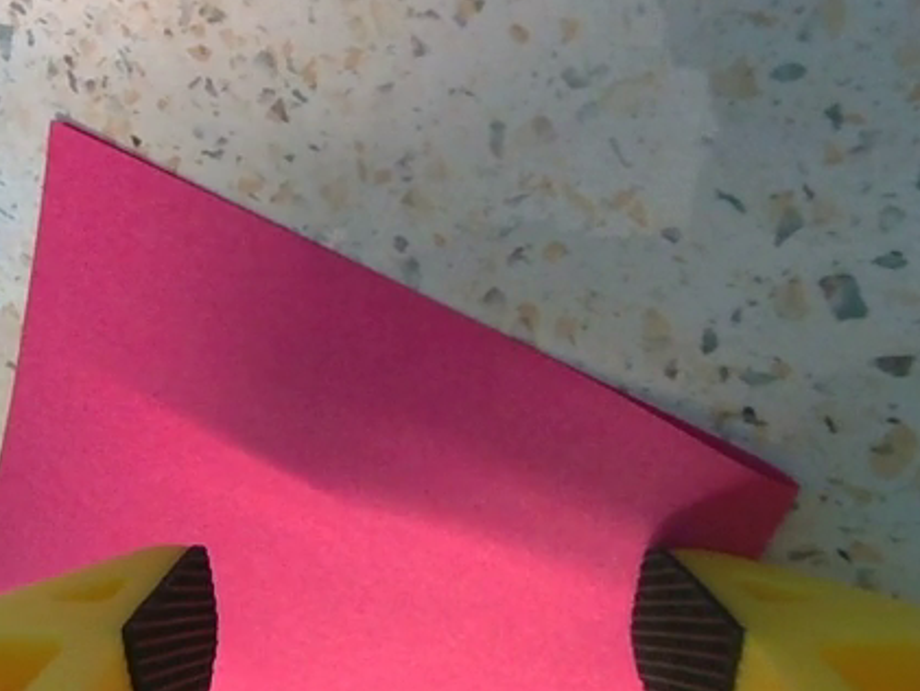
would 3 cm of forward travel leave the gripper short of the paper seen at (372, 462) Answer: Nope.
